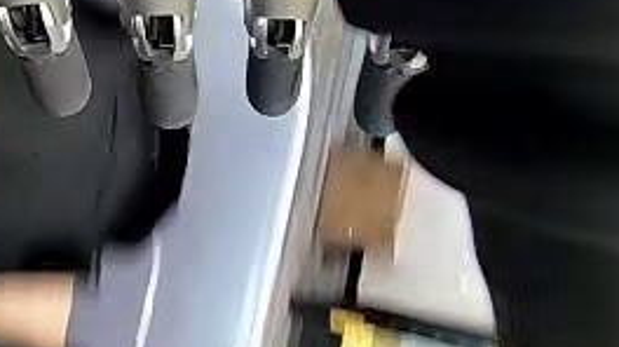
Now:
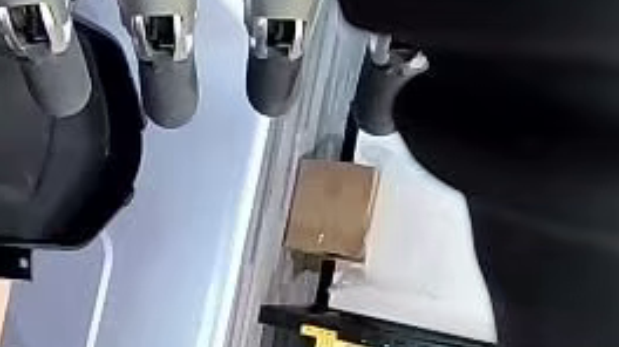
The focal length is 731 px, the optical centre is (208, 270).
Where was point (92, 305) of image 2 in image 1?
[143, 300]
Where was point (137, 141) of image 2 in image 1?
[190, 156]
